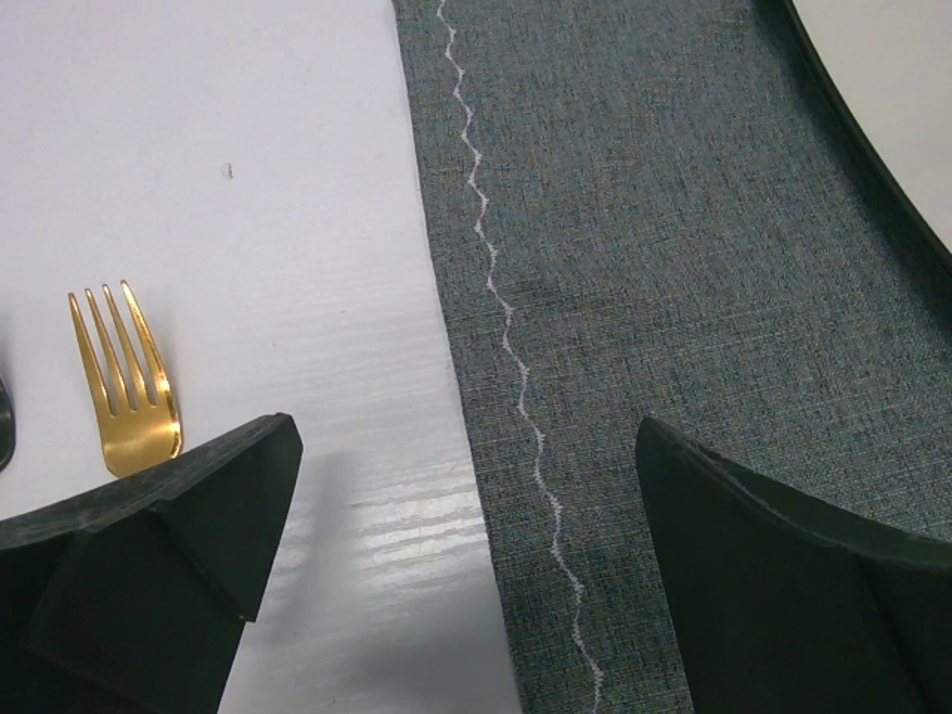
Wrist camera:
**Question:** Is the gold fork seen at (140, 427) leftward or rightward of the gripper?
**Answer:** Left.

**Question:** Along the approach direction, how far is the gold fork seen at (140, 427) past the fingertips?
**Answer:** 1.3 cm.

